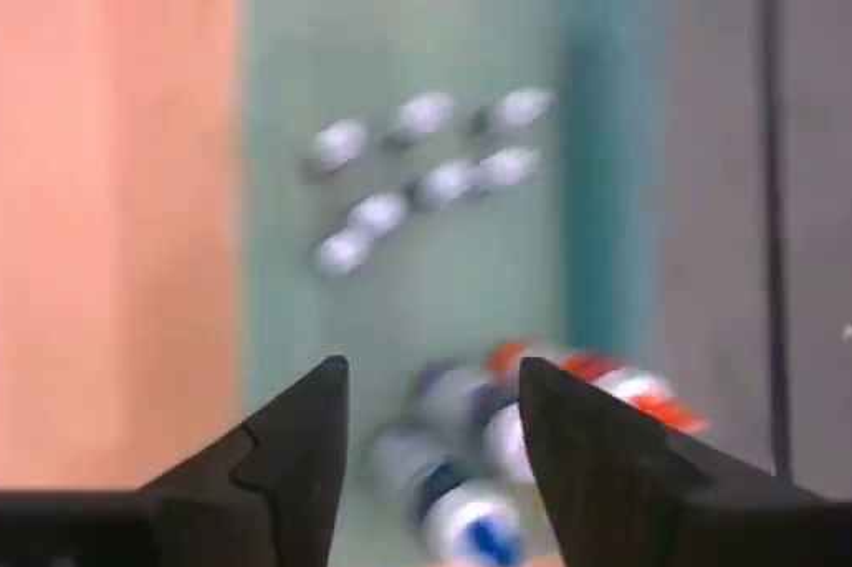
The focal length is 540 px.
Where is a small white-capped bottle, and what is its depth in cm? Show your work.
Location: (460, 513)
Endpoints: (421, 537), (470, 475)
Size in the image = √((470 − 421)² + (537 − 475)²) = 79 px
Physical size ≈ 3.1 cm
Depth = focal length × physical size ÷ size in the image = 540 × 3.1 ÷ 79 = 21.2 cm
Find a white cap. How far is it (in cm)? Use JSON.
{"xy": [338, 146], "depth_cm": 23.0}
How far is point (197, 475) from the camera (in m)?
0.060
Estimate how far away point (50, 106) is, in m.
0.234
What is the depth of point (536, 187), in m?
0.303
